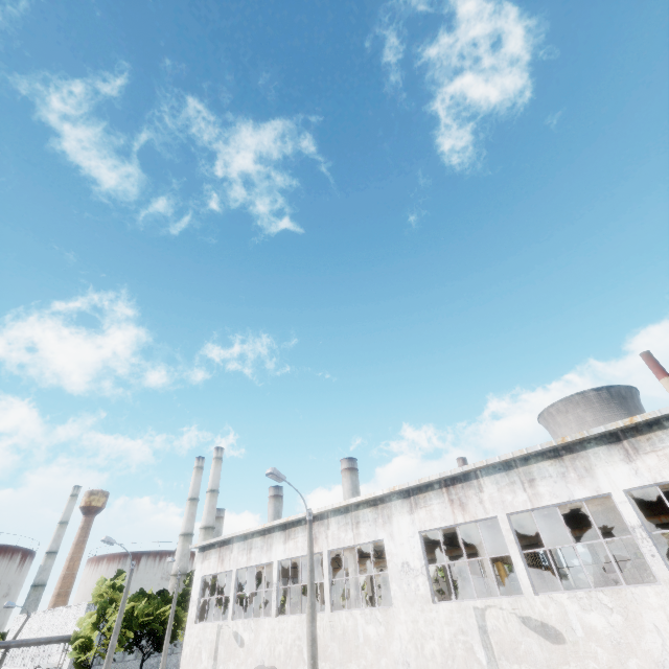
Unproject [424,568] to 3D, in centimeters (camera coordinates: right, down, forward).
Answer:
(398, 1028, 1472)

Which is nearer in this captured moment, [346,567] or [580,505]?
[580,505]

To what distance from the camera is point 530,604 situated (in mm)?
11938

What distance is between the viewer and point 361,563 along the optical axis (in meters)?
35.7

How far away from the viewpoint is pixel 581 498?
12.3 m

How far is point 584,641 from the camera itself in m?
10.7

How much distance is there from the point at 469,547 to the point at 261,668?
58.6 ft

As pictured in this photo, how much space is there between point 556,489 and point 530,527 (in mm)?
19243

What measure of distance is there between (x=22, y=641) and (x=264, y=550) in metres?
28.9

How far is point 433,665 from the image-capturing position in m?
13.0

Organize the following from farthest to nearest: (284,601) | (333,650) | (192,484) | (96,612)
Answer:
(192,484) → (284,601) → (96,612) → (333,650)

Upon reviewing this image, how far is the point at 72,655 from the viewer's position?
28812mm

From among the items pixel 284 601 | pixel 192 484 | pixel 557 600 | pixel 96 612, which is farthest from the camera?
pixel 192 484

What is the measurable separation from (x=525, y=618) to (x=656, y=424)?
8.29 m

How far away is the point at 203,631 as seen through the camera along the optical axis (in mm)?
21656

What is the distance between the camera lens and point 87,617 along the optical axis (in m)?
31.2

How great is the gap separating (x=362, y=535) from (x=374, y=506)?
5.13ft

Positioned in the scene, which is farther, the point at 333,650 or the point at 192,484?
the point at 192,484

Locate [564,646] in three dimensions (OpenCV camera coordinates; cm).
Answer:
(754, 1021, 1095)

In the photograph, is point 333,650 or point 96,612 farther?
point 96,612

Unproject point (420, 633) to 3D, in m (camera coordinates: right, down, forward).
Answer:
(3.54, 12.30, 13.73)

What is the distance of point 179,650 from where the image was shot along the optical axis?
134 feet

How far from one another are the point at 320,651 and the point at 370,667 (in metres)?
2.98
